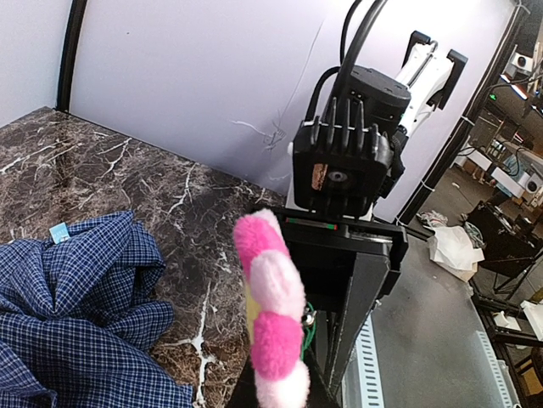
Mirror this picture across its vertical midline: is the cloth at (69, 327) now right or left of centre? Right
To move the light-blue tag at (59, 231) closer to the middle of the picture, which way would it have to go, left or right? Right
